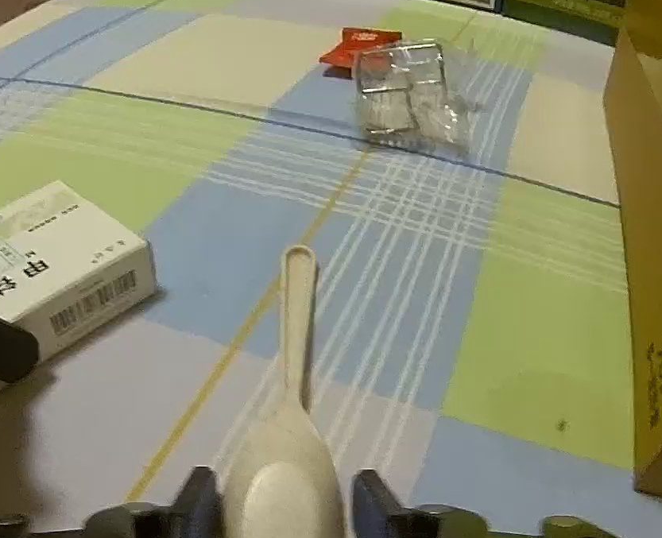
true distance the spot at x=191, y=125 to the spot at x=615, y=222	10 in
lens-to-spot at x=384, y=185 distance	12 in
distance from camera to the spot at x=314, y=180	12 in
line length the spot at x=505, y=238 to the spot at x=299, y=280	4 in
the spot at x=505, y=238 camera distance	11 in
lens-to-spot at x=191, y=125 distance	13 in
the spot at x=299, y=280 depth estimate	9 in
